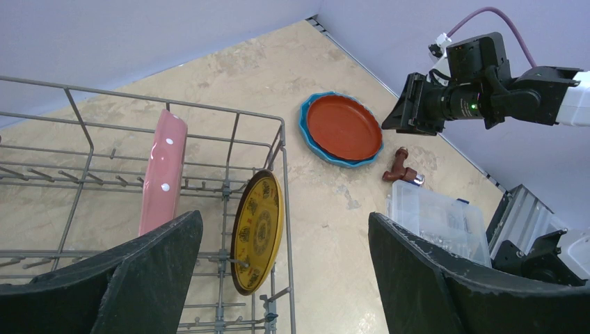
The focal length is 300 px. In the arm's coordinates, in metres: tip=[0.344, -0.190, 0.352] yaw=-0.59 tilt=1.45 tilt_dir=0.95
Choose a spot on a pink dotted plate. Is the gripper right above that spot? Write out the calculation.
Pink dotted plate: at (166, 154)
Where the gripper would land: (225, 317)
Offset right in the picture ≈ -0.084 m
Offset up in the picture ≈ 0.093 m
Picture right, in the arm's axes = (cos(yaw), sin(yaw)) = (cos(-0.59), sin(-0.59)) = (0.831, -0.556)
Picture up, in the arm's axes = (-sin(yaw), cos(yaw)) = (0.556, 0.831)
Move = offset right · picture right + offset up · picture up = -0.084 · (0.831, -0.556) + 0.093 · (0.556, 0.831) = (-0.018, 0.124) m
New position = tip + move = (0.344, -0.190) + (-0.018, 0.124) = (0.326, -0.066) m
Distance to move = √((-0.018)² + 0.124²) = 0.125 m
Lined up (within 0.02 m)? 0.125 ≥ 0.02, so no
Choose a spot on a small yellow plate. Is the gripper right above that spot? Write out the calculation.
Small yellow plate: at (257, 234)
Where the gripper would land: (225, 317)
Offset right in the picture ≈ 0.020 m
Offset up in the picture ≈ 0.087 m
Picture right, in the arm's axes = (cos(yaw), sin(yaw)) = (cos(-0.59), sin(-0.59)) = (0.831, -0.556)
Picture up, in the arm's axes = (-sin(yaw), cos(yaw)) = (0.556, 0.831)
Move = offset right · picture right + offset up · picture up = 0.020 · (0.831, -0.556) + 0.087 · (0.556, 0.831) = (0.065, 0.061) m
New position = tip + move = (0.344, -0.190) + (0.065, 0.061) = (0.409, -0.129) m
Distance to move = √(0.065² + 0.061²) = 0.089 m
Lined up (within 0.02 m)? 0.089 ≥ 0.02, so no
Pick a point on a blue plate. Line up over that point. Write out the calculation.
Blue plate: at (326, 156)
Where the gripper would land: (225, 317)
Offset right in the picture ≈ 0.153 m
Offset up in the picture ≈ 0.290 m
Picture right, in the arm's axes = (cos(yaw), sin(yaw)) = (cos(-0.59), sin(-0.59)) = (0.831, -0.556)
Picture up, in the arm's axes = (-sin(yaw), cos(yaw)) = (0.556, 0.831)
Move = offset right · picture right + offset up · picture up = 0.153 · (0.831, -0.556) + 0.290 · (0.556, 0.831) = (0.288, 0.156) m
New position = tip + move = (0.344, -0.190) + (0.288, 0.156) = (0.632, -0.034) m
Distance to move = √(0.288² + 0.156²) = 0.328 m
Lined up before moving (within 0.02 m)? 0.328 ≥ 0.02, so no
